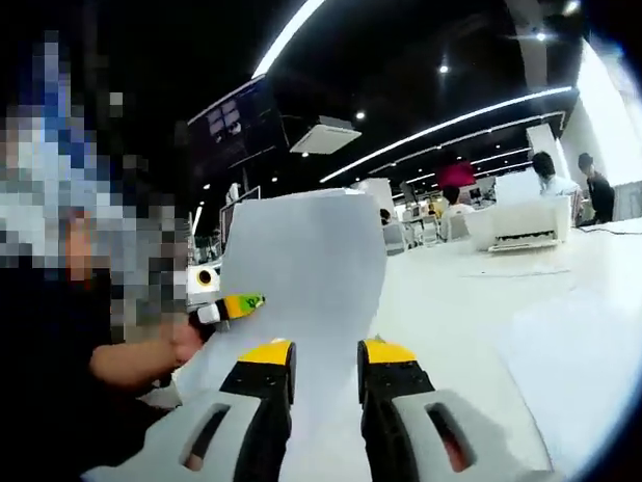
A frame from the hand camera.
Which lies at the greater depth: pixel (354, 423) or pixel (356, 108)?
=> pixel (356, 108)
camera to pixel (371, 114) distance pls
=> 321 cm
Is it pixel (454, 216) or pixel (161, 357) that's farther from the camera?
=> pixel (454, 216)
Now find how far pixel (466, 175) is from pixel (454, 216).
=> 97 cm
quick check: pixel (466, 175) or pixel (458, 274) closer to cam?
=> pixel (458, 274)
